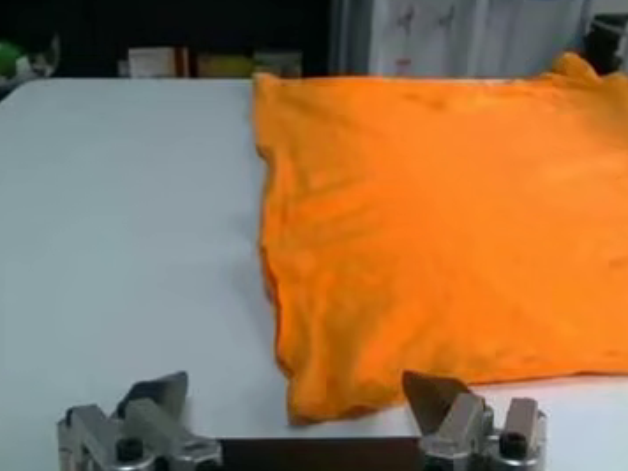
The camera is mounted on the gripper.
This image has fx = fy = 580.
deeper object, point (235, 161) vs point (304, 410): point (235, 161)
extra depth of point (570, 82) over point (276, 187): 9.6 in
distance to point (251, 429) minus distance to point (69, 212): -5.5 in
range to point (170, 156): 17.4 in
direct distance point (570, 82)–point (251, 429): 21.9 in
